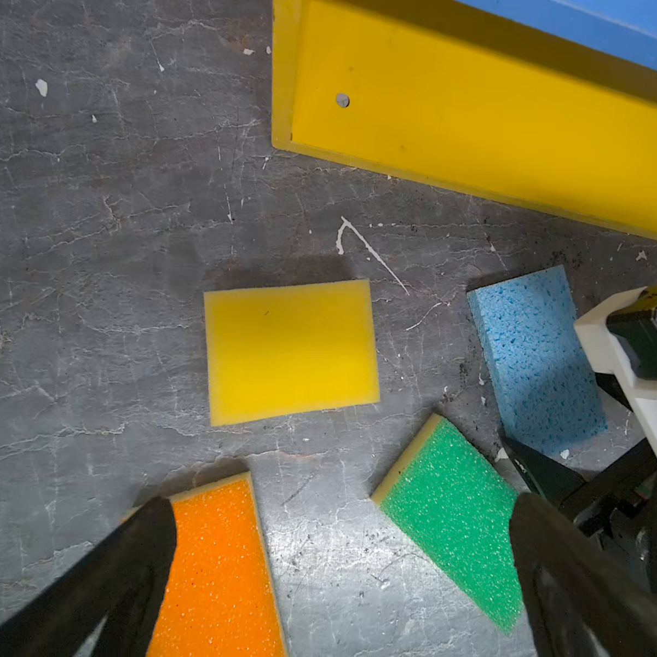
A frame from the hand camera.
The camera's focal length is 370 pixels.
Suppose the bright green sponge near column 442, row 494 and the orange sponge near column 219, row 617 switched positions. On which side of the orange sponge near column 219, row 617 would the bright green sponge near column 442, row 494 then be, left or right? -> left
If a cloth were dragged sideways across the view toward the left, which would be the final one it met, the yellow sponge near column 288, row 338 or the light blue sponge near column 551, row 411? -> the yellow sponge
Name the side of the yellow sponge near column 288, row 338 where the bright green sponge near column 442, row 494 isn't, right or left. -> left
If paper is unrolled rightward across the image from beyond both, which of the orange sponge near column 219, row 617 or the light blue sponge near column 551, row 411 vanishes under it first? -> the orange sponge
